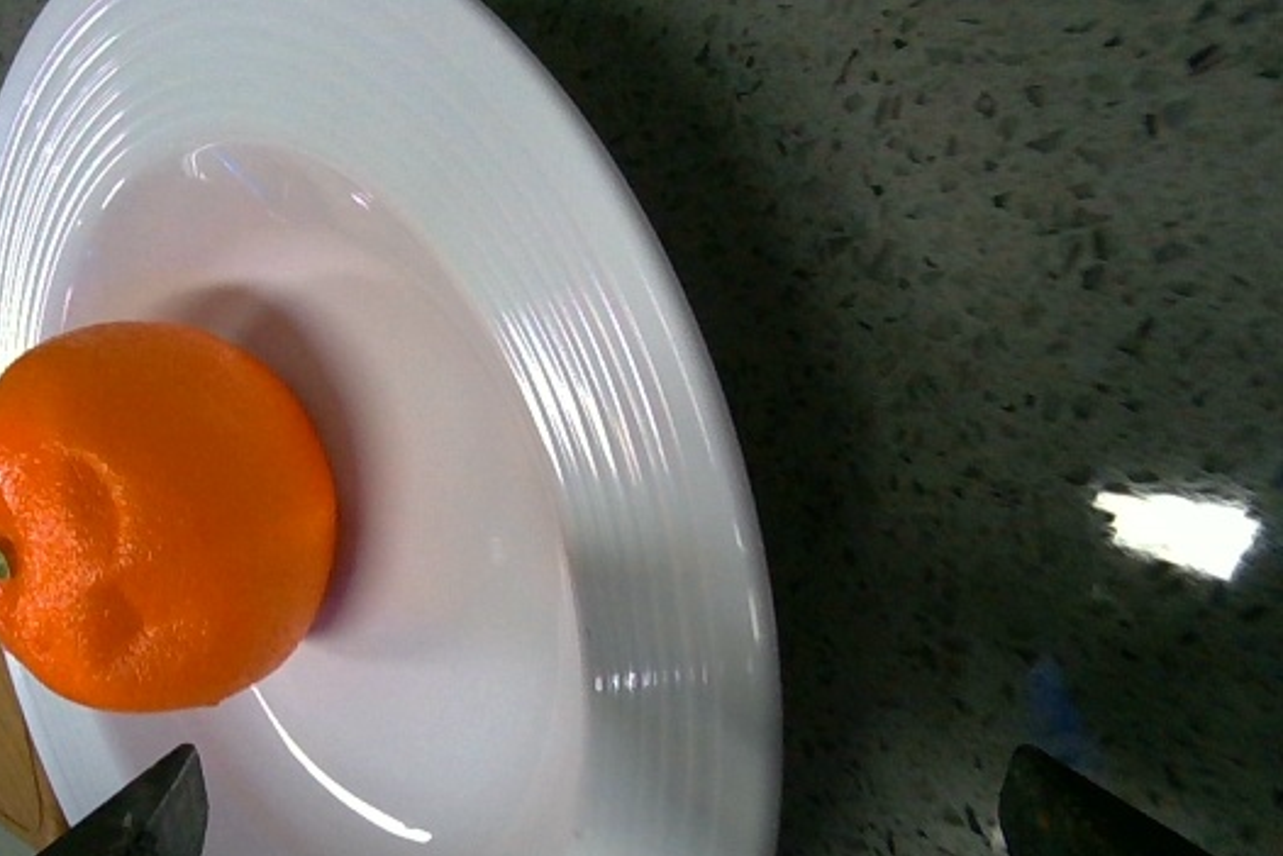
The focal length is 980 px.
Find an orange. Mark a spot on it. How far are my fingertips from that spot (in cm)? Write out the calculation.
Where the fingertips would meet: pixel (580, 773), depth ≈ 10.0 cm
Orange: pixel (147, 488), depth ≈ 15.3 cm
Ahead = object depth - fingertip depth = 15.3 - 10.0 = 5.3 cm
Right of the fingertips ≈ -6.4 cm
Down from the fingertips ≈ -3.3 cm
Distance = sqrt(ahead^2 + right^2 + down^2) = sqrt(5.3^2 + (-6.4)^2 + (-3.3)^2) = 8.9 cm
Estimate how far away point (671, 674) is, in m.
0.113
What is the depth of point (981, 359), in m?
0.114
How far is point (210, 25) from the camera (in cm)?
14.2
